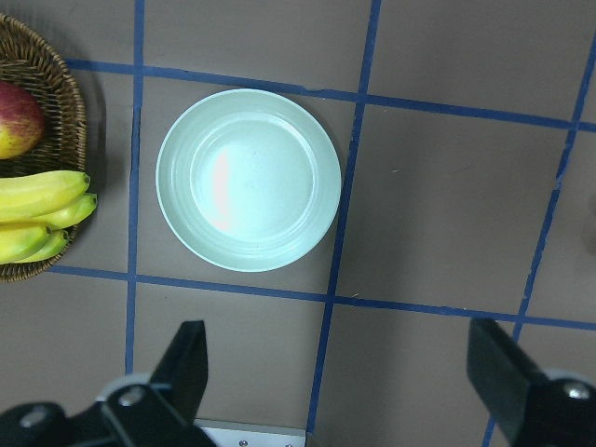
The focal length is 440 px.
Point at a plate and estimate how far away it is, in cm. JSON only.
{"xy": [249, 174], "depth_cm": 47.8}
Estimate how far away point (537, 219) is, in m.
0.506
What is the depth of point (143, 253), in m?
0.507
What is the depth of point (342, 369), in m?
0.554
